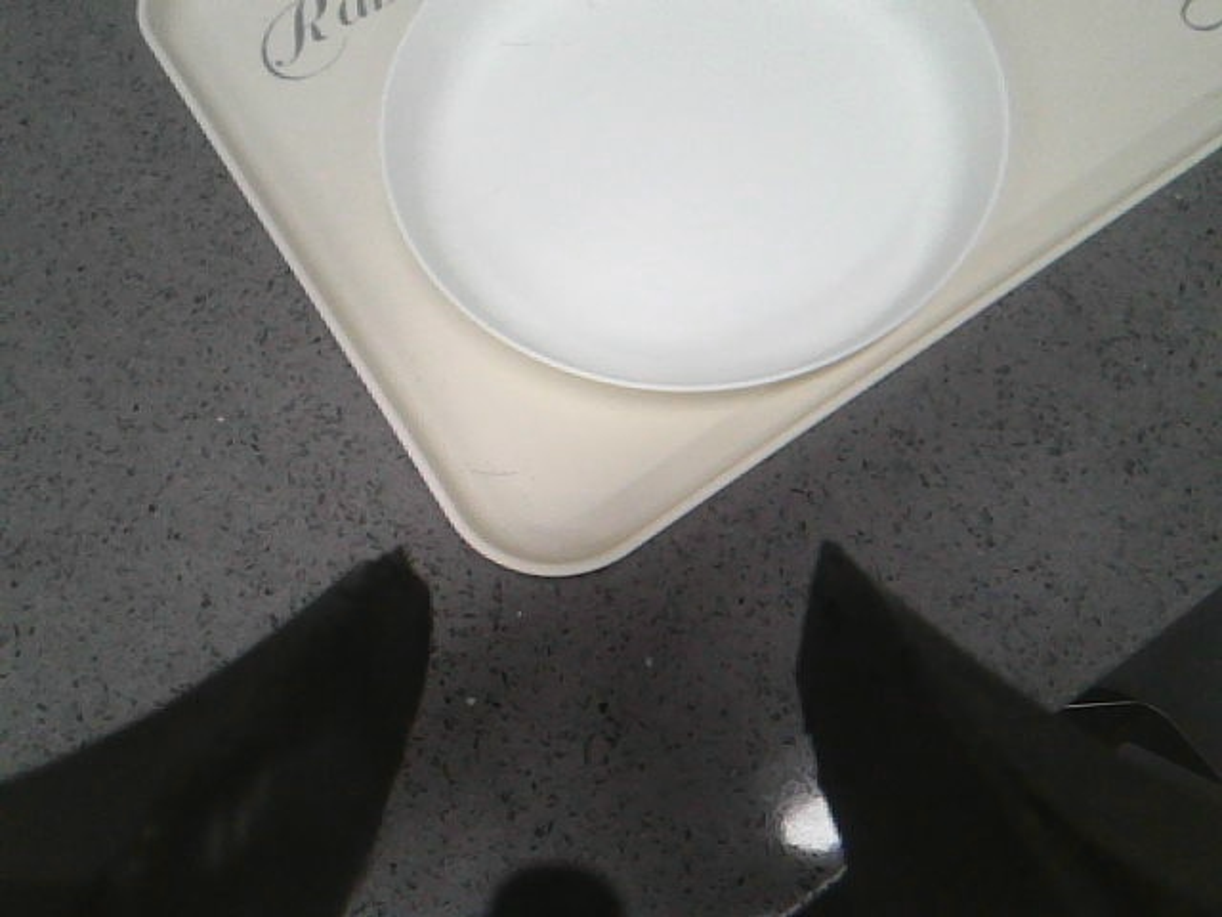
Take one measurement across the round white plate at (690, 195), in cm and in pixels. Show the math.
Physical size ≈ 17.4 cm
Edge pixels: (390, 194), (995, 194)
Apparent size = 995 - 390 = 605 px
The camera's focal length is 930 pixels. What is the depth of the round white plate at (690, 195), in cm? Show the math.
Distance from the camera = focal length * physical size / apparent size = 930 * 17.4 / 605 = 26.7 cm
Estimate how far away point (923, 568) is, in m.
0.24
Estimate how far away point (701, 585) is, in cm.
24.6
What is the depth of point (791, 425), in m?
0.26
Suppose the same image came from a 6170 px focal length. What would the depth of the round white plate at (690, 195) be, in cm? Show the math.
Distance from the camera = focal length * physical size / apparent size = 6170 * 17.4 / 605 = 177.5 cm
